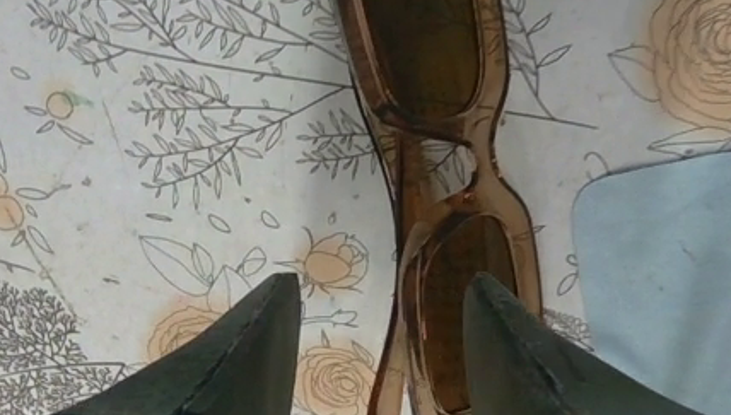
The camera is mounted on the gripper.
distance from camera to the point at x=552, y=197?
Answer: It's about 18.9 centimetres away.
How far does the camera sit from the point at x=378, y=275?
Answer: The depth is 20.7 centimetres.
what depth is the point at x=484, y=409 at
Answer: That's 11.7 centimetres.
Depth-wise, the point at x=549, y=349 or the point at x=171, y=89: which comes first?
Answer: Pretty sure it's the point at x=549, y=349.
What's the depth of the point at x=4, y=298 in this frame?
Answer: The depth is 24.1 centimetres.
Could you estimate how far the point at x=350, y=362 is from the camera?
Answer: Roughly 21.8 centimetres.
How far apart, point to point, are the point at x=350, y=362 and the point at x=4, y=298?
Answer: Just about 11.6 centimetres.
